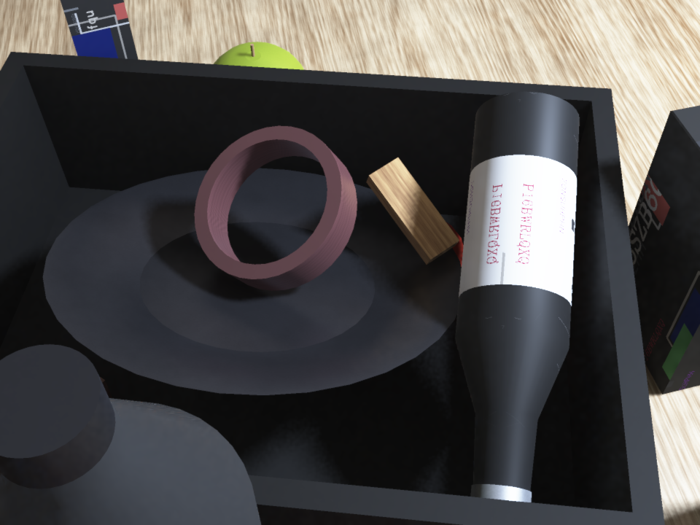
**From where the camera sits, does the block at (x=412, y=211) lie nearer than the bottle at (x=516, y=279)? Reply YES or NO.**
NO.

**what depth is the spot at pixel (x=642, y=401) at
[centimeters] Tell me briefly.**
Looks like 41.5 cm.

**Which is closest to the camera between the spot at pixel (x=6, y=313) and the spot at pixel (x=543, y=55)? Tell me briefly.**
Looks like the spot at pixel (x=6, y=313).

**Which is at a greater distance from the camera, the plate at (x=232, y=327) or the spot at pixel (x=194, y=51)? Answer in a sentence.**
The farther one is the spot at pixel (x=194, y=51).

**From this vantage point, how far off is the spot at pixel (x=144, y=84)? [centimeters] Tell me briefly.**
58.1 cm, roughly.

